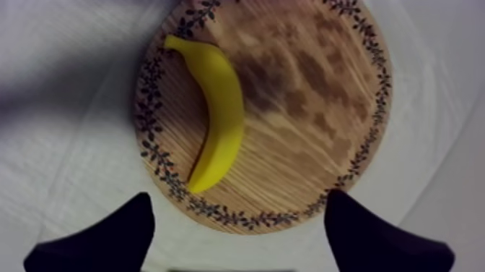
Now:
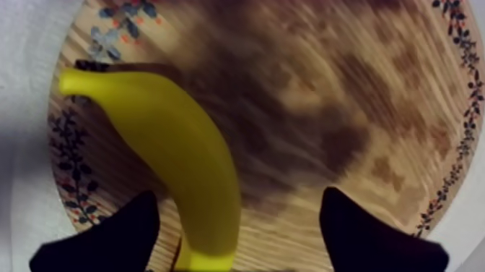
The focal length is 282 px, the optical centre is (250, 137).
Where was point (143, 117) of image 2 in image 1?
[208, 63]
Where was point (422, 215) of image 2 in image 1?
[351, 161]
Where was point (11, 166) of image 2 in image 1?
[97, 91]
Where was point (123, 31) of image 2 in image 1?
[196, 23]
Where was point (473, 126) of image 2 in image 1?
[383, 103]
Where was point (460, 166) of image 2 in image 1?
[377, 130]
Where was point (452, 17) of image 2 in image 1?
[366, 35]
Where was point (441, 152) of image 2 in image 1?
[360, 117]
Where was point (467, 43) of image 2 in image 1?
[376, 50]
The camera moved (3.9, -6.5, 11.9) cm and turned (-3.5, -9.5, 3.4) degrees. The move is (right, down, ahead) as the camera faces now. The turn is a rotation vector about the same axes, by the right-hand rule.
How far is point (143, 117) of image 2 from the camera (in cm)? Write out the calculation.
Same point in image 1: (208, 63)
Lens distortion: too large to triangulate
Depth ≈ 10.2 cm
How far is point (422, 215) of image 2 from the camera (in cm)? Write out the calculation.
Same point in image 1: (351, 161)
Lens distortion: too large to triangulate
Depth ≈ 20.1 cm
